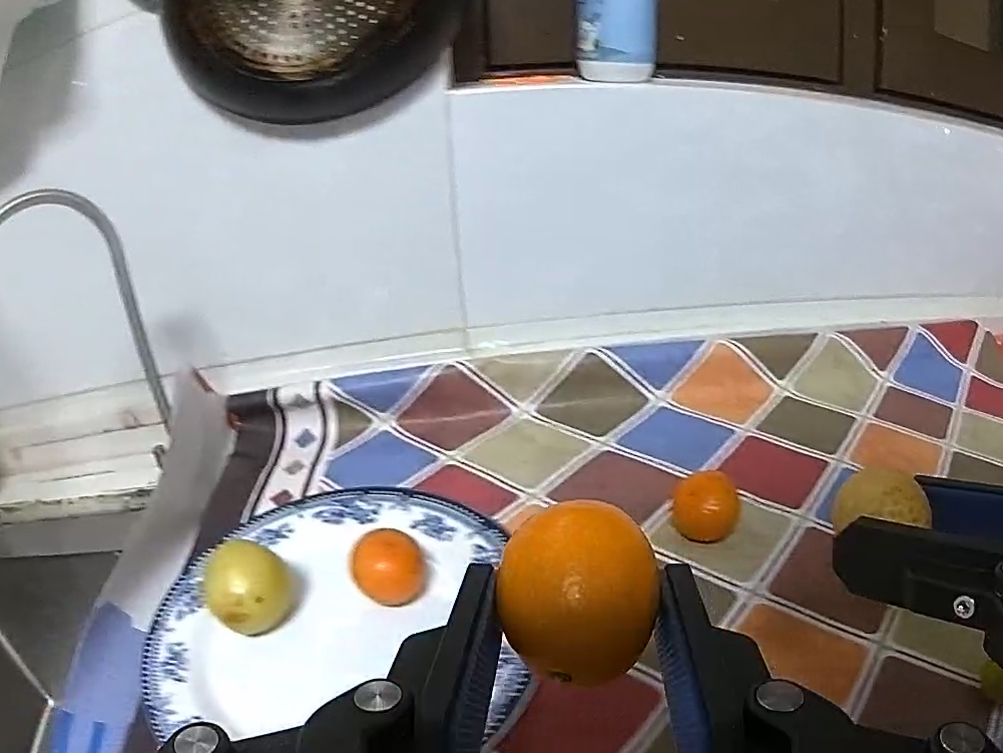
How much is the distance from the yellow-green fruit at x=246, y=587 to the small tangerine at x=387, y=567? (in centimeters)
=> Around 7.3 centimeters, point to point.
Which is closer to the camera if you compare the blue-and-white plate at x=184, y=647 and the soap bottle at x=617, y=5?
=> That would be the blue-and-white plate.
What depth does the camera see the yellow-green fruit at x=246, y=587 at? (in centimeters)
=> Approximately 26.5 centimeters.
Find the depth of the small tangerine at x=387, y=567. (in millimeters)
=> Roughly 292 millimeters from the viewpoint.
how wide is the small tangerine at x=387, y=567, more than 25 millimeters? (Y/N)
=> Y
